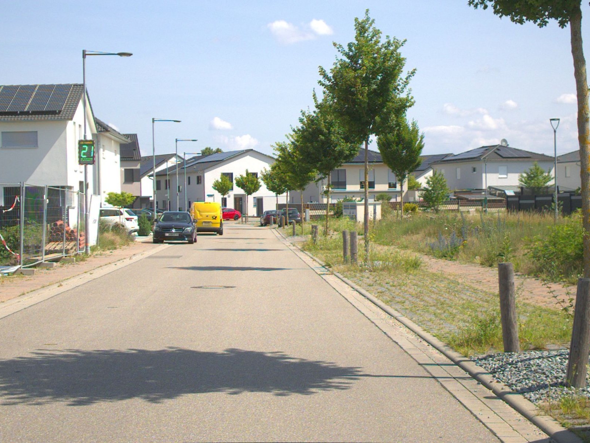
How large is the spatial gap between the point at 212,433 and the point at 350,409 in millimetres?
1327

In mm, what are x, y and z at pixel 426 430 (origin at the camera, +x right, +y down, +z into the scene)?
(866, 1363, 8335)

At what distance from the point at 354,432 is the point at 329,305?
1061 centimetres

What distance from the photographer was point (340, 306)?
18.7 metres

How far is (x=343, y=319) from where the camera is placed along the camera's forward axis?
16560mm

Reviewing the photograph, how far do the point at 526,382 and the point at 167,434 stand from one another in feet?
10.5

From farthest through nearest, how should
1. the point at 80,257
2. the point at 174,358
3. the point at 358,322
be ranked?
the point at 80,257, the point at 358,322, the point at 174,358

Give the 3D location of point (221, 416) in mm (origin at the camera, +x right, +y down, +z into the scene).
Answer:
(-518, 1367, 8922)

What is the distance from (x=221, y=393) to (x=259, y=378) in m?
1.00

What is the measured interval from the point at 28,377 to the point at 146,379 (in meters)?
1.01

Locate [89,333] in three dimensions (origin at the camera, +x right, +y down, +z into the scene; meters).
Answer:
(-2.37, 1.28, 14.57)

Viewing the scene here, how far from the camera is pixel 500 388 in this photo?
33.1 ft

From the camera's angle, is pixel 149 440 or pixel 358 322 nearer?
pixel 149 440

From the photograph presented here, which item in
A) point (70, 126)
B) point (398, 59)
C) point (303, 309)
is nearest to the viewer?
point (303, 309)

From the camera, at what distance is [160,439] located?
8.07 meters

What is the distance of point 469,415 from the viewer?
9.03 m

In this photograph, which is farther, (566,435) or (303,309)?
(303,309)

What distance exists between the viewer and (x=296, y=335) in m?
14.4

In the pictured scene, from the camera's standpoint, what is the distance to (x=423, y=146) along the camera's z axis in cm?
5940

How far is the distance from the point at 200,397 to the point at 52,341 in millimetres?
4359

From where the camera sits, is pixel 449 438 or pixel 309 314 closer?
pixel 449 438

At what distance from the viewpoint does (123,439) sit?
8055 millimetres

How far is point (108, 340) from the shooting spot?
44.7 feet
